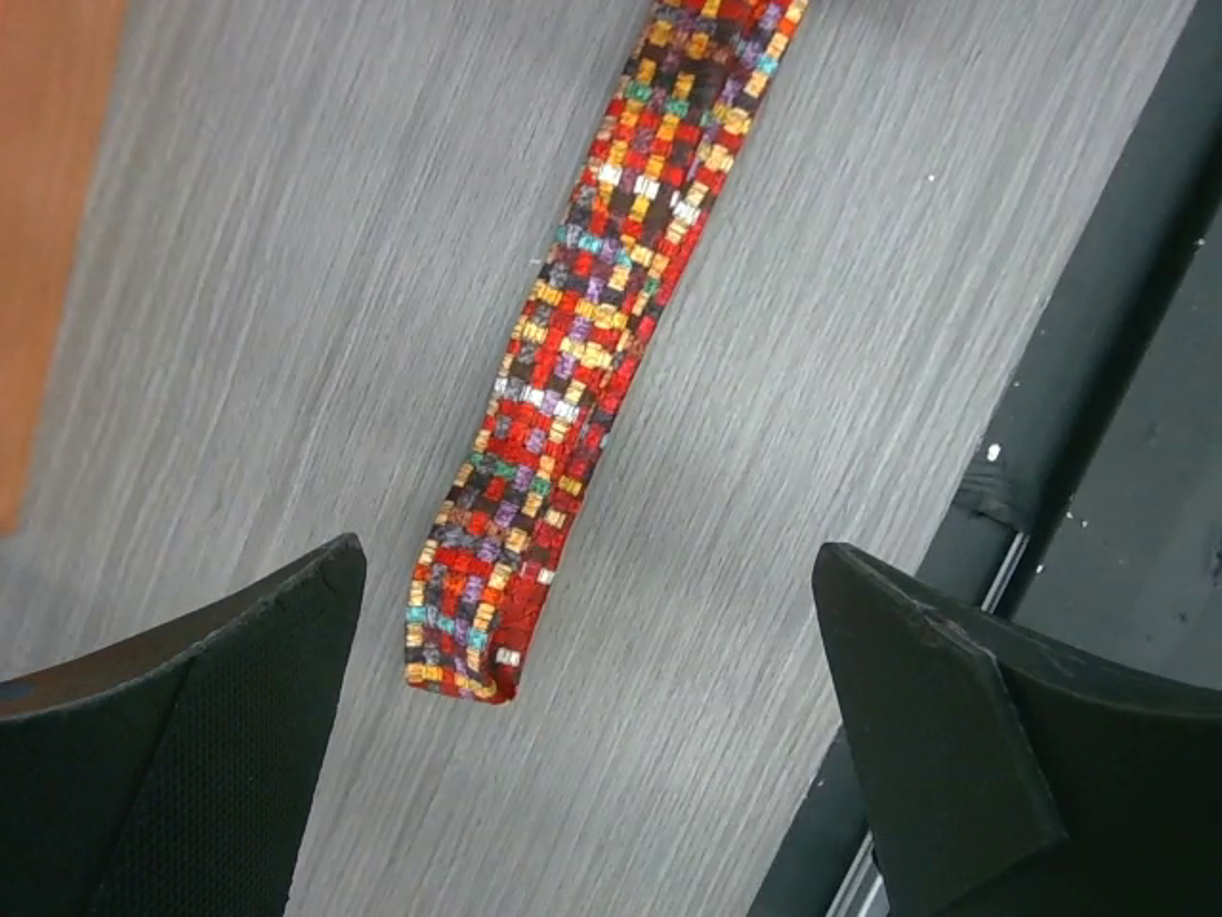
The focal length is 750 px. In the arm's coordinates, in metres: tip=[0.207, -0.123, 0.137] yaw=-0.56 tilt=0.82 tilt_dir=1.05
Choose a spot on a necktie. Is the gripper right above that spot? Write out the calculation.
Necktie: pixel (701, 65)
Spot straight below the gripper: (612, 493)
Gap right in the picture ≈ 0.031 m
Gap up in the picture ≈ 0.148 m
Picture right, in the arm's axes = (cos(yaw), sin(yaw)) = (cos(-0.56), sin(-0.56)) = (0.847, -0.531)
Picture up, in the arm's axes = (-sin(yaw), cos(yaw)) = (0.531, 0.847)
Move = gap right × picture right + gap up × picture up = 0.031 × (0.847, -0.531) + 0.148 × (0.531, 0.847) = (0.105, 0.109) m
Goal = tip + move = (0.207, -0.123) + (0.105, 0.109) = (0.312, -0.014) m
Length of the move = √(0.105² + 0.109²) = 0.151 m
Lined up (within 0.02 m)? 0.151 ≥ 0.02, so no
